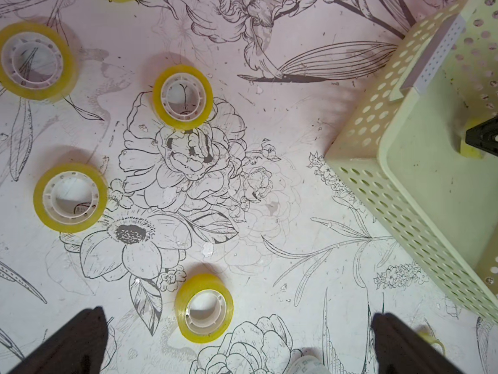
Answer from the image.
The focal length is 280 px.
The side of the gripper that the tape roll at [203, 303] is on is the left.
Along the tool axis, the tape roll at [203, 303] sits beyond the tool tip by 0.11 m.
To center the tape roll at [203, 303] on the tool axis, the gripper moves 0.03 m to the left and 0.13 m down.
